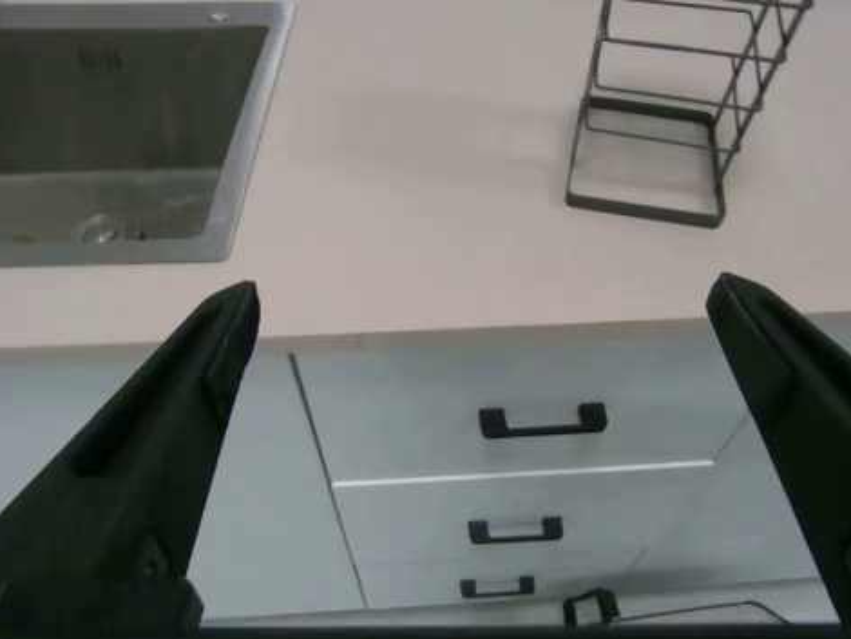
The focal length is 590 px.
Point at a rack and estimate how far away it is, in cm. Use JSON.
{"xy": [698, 109], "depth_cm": 50.9}
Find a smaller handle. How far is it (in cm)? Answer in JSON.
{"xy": [525, 589], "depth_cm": 79.9}
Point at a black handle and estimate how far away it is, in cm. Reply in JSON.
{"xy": [594, 415], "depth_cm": 45.6}
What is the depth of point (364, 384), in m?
0.40
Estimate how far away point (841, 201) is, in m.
0.44
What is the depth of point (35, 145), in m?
0.68
